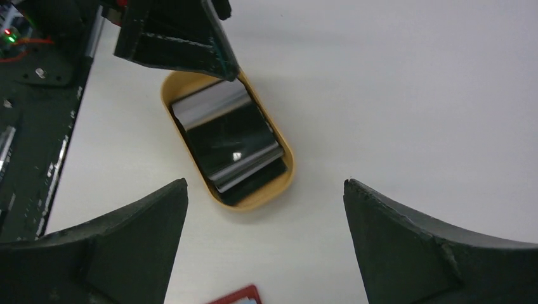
The side of the gripper that the oval wooden tray at (184, 82) is on is the left.
Along where the gripper points, the separation between its tips and the oval wooden tray at (184, 82) is 20.6 cm.
